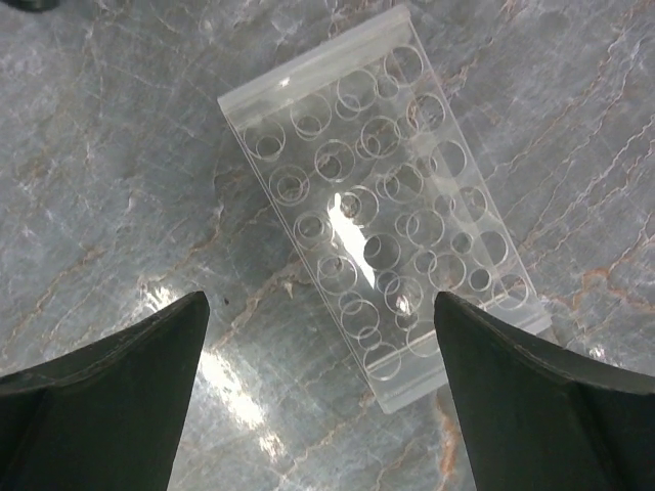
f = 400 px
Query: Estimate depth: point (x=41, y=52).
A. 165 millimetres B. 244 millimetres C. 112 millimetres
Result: A
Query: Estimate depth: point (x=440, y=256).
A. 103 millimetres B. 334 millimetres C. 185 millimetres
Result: C
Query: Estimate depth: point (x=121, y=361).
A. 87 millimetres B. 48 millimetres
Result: A
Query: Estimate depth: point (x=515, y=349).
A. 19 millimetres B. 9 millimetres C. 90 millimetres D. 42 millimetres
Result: C
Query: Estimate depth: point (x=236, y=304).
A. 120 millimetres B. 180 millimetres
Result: B
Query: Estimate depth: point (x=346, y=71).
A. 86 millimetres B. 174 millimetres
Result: B
